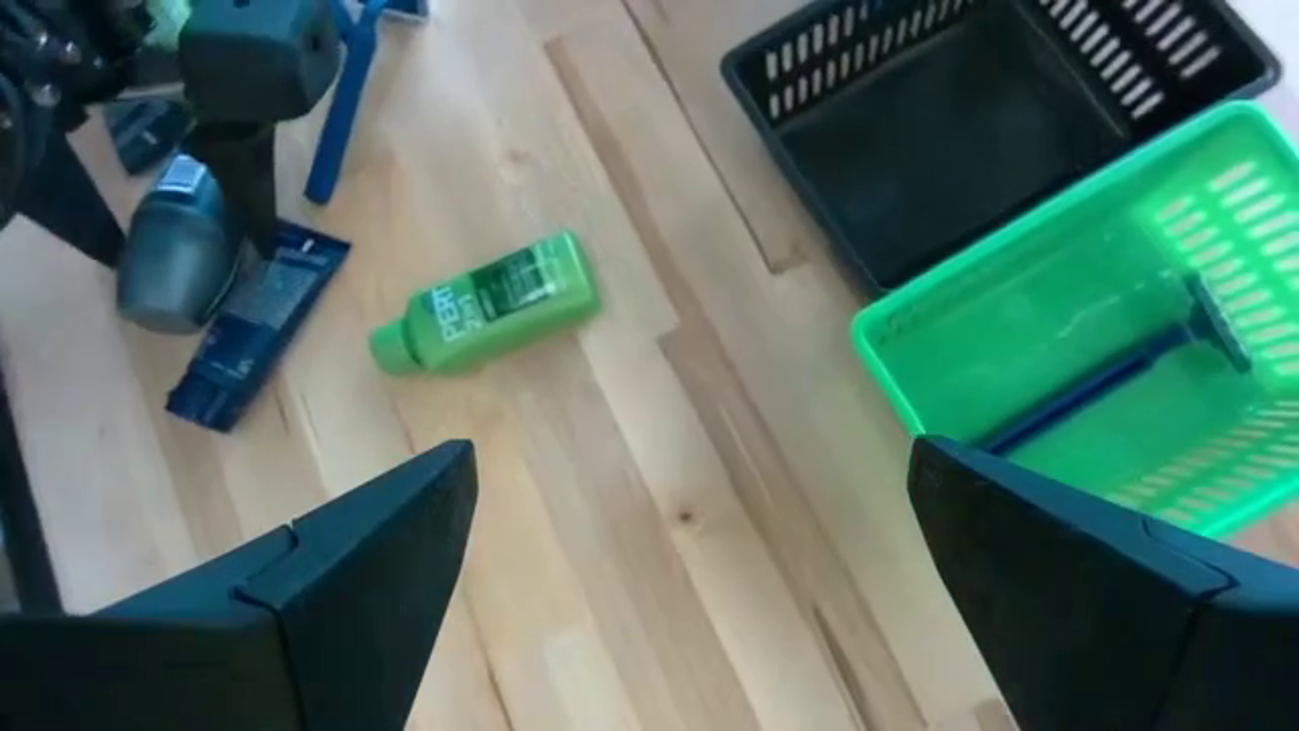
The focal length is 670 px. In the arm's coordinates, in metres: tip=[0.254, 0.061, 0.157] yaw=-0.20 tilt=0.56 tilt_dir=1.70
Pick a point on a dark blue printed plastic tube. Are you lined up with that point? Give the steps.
Dark blue printed plastic tube: pixel (268, 305)
Spot straight below the gripper: (755, 474)
Error right in the picture ≈ -0.216 m
Error up in the picture ≈ 0.075 m
Picture right, in the arm's axes = (cos(yaw), sin(yaw)) = (cos(-0.20), sin(-0.20)) = (0.980, -0.199)
Picture up, in the arm's axes = (-sin(yaw), cos(yaw)) = (0.199, 0.980)
Move = error right · picture right + error up · picture up = -0.216 · (0.980, -0.199) + 0.075 · (0.199, 0.980) = (-0.197, 0.116) m
Goal = tip + move = (0.254, 0.061) + (-0.197, 0.116) = (0.057, 0.177) m
Length of the move = √((-0.197)² + 0.116²) = 0.229 m
Lined up (within 0.02 m)? 0.229 ≥ 0.02, so no
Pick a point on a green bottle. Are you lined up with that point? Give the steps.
Green bottle: pixel (520, 297)
Spot straight below the gripper: (755, 474)
Error right in the picture ≈ -0.092 m
Error up in the picture ≈ 0.071 m
Picture right, in the arm's axes = (cos(yaw), sin(yaw)) = (cos(-0.20), sin(-0.20)) = (0.980, -0.199)
Picture up, in the arm's axes = (-sin(yaw), cos(yaw)) = (0.199, 0.980)
Move = error right · picture right + error up · picture up = -0.092 · (0.980, -0.199) + 0.071 · (0.199, 0.980) = (-0.076, 0.088) m
Goal = tip + move = (0.254, 0.061) + (-0.076, 0.088) = (0.178, 0.149) m
Length of the move = √((-0.076)² + 0.088²) = 0.116 m
Lined up (within 0.02 m)? 0.116 ≥ 0.02, so no
